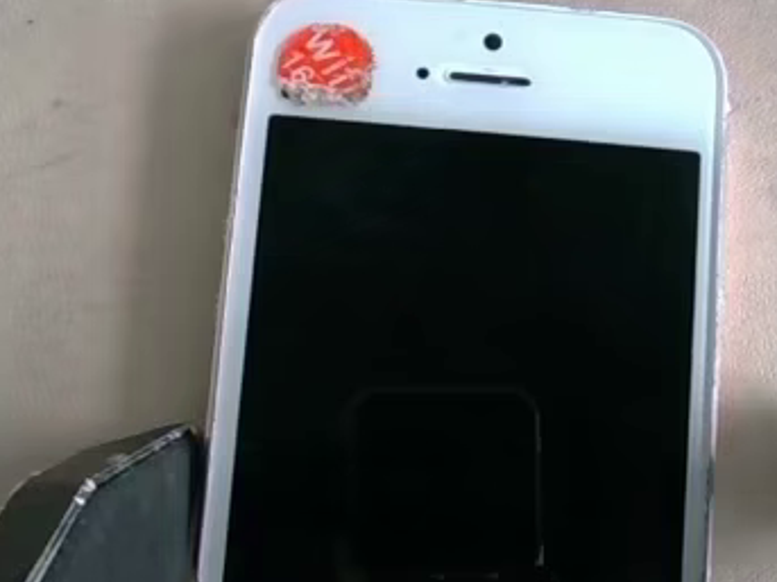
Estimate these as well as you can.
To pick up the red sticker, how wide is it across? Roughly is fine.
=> Just about 12 mm.
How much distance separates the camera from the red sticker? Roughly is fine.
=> That's 105 mm.
